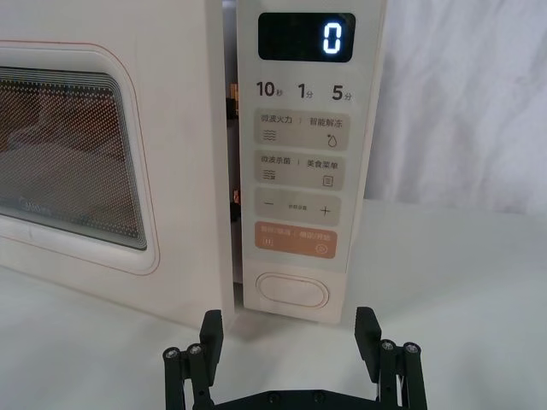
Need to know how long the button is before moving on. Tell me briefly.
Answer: around 2.2 inches
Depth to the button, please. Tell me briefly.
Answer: 10.3 inches, roughly.
